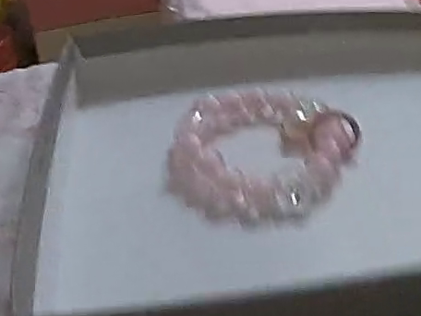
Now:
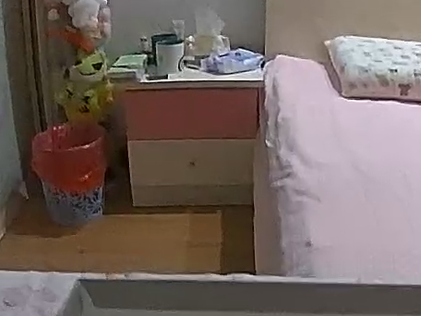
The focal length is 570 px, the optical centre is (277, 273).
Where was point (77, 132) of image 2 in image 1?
out of view
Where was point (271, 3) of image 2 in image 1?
out of view
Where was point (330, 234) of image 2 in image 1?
hidden
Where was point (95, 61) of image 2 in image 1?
out of view
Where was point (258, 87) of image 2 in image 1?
out of view
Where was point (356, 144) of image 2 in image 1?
out of view
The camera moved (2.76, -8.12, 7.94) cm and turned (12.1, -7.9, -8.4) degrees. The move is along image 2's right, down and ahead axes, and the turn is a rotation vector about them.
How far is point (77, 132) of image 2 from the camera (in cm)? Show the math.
Match in image 1: out of view, so can't triangulate
Depth by eye: about 181.3 cm
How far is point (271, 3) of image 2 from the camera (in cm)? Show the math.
Match in image 1: out of view, so can't triangulate
Depth by eye: about 183.9 cm
